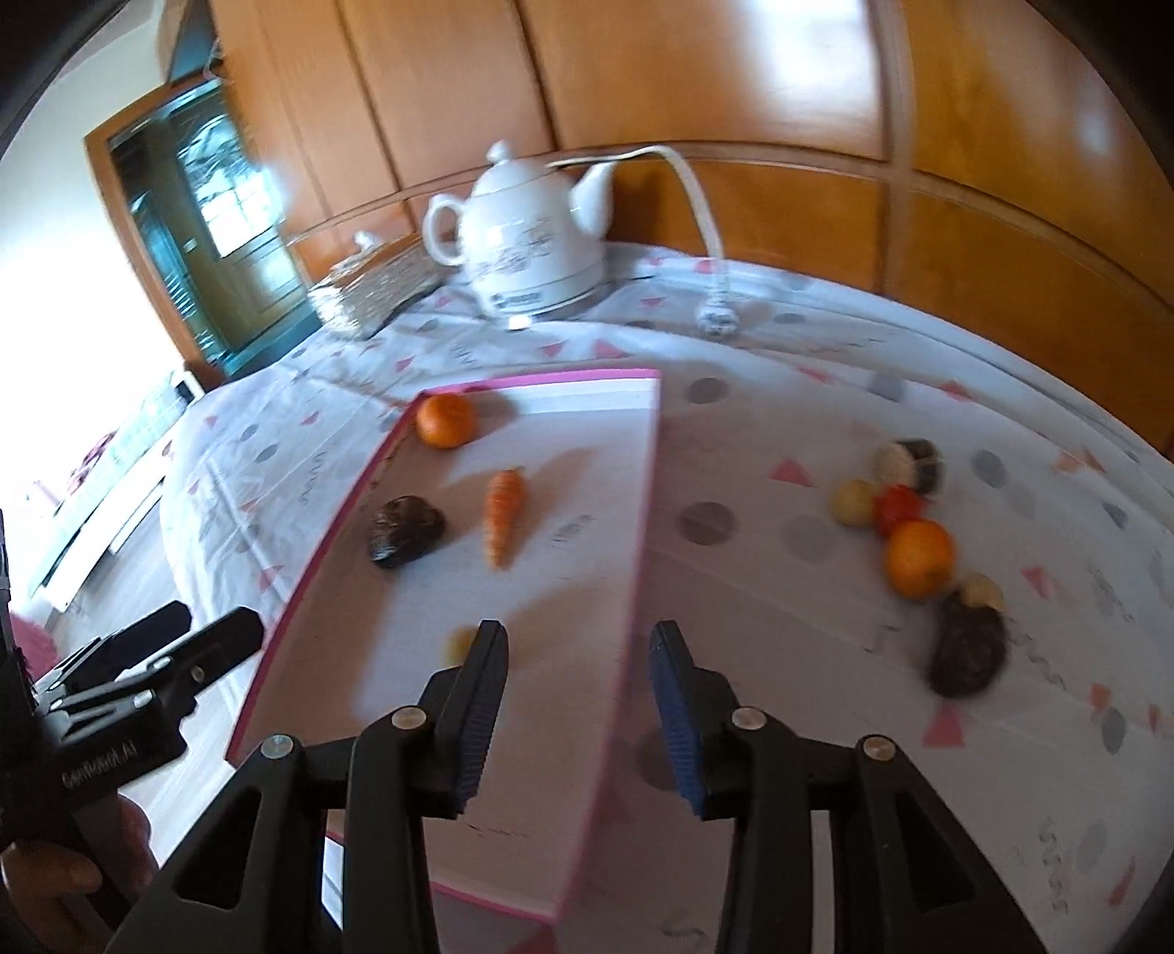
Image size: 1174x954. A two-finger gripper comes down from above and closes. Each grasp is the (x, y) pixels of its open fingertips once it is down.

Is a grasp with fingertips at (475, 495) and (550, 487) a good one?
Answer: Yes

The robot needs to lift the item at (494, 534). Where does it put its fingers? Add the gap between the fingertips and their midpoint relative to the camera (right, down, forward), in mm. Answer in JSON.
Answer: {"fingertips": [[476, 506], [538, 510]], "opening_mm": 38, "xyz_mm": [-40, -2, 255]}

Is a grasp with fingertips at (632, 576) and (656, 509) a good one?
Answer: No

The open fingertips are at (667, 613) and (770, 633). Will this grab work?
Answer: No

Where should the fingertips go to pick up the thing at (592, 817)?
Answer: [[613, 580], [666, 586]]

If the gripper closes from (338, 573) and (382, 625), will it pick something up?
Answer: No

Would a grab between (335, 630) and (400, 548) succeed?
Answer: No

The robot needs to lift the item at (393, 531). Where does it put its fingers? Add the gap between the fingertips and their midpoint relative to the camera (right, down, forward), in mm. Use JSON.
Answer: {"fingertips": [[368, 571], [437, 502]], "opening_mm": 61, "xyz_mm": [-106, 15, 260]}

